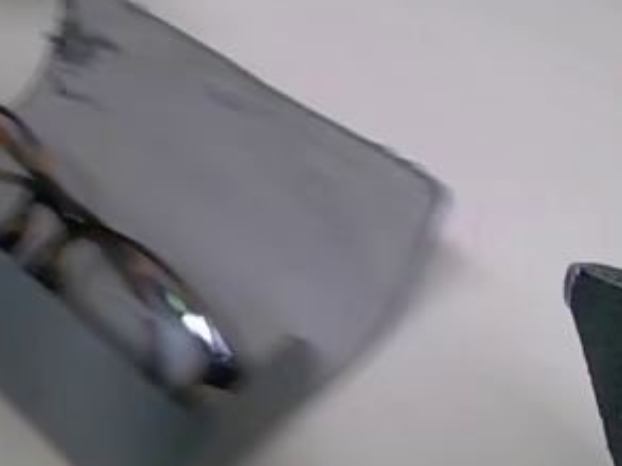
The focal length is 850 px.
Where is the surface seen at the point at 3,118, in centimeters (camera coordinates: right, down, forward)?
(-9.7, -3.7, 25.8)

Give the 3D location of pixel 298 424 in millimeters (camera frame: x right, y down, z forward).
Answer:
(-3, 47, 209)

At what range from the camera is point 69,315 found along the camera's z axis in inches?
7.17

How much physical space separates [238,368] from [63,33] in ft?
0.44

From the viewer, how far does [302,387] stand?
0.22 m

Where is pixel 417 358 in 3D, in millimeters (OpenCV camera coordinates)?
(27, 32, 226)

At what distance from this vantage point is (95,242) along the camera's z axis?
0.22m

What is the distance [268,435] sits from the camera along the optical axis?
0.675 feet

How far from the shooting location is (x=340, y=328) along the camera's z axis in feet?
0.75

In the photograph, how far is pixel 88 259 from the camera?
0.21 meters

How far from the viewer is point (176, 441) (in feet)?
0.57

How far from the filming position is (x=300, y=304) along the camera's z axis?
0.763ft

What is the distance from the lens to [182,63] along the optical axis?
0.26 m
